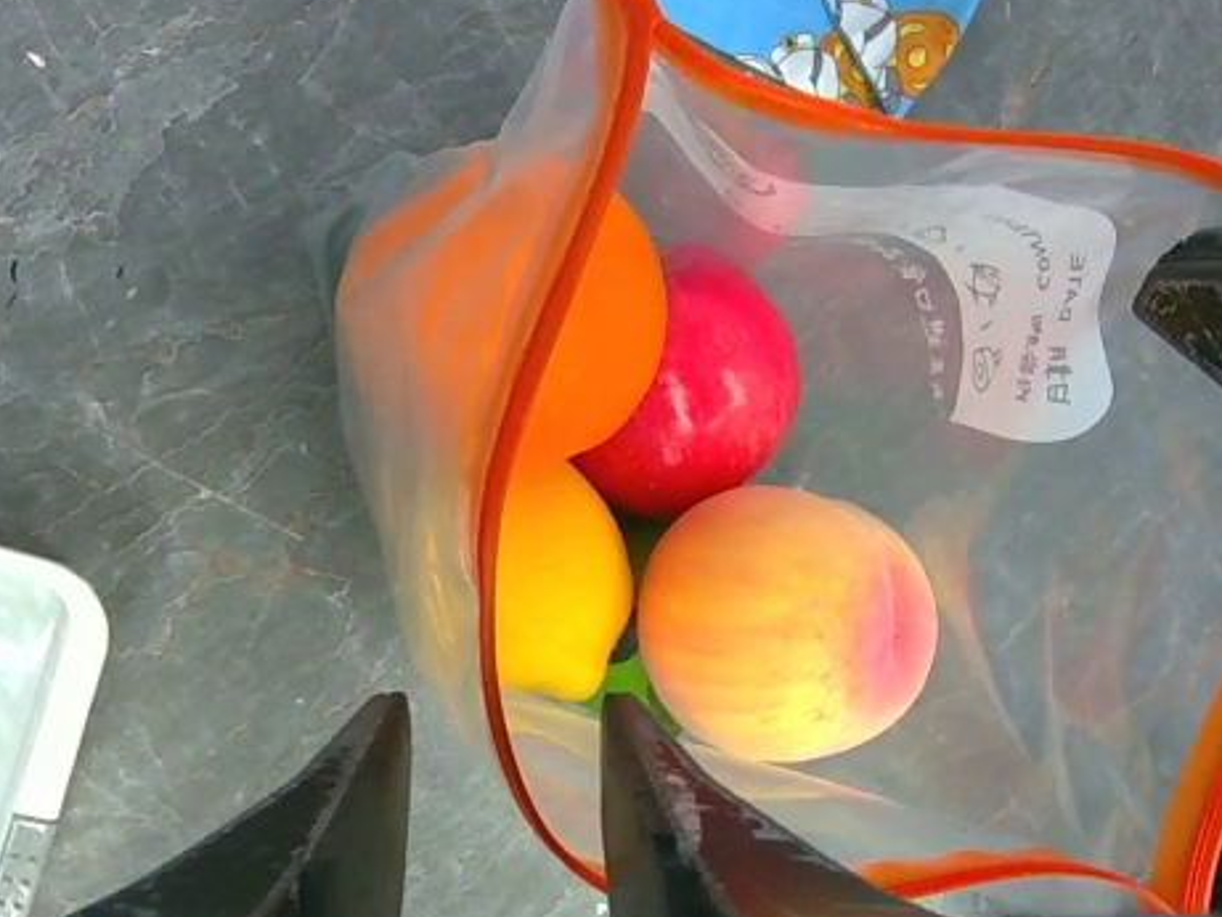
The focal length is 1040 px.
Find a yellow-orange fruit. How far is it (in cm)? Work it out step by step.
Position in the image: (785, 613)
Endpoints: (640, 622), (937, 622)
Span in pixels = 937 - 640 = 297 px
Actual span ≈ 7.9 cm
Distance from the camera = focal length * actual span / span in pixels = 1040 * 7.9 / 297 = 27.7 cm
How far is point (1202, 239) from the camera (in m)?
0.175
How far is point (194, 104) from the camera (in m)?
0.334
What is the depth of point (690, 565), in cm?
27.2
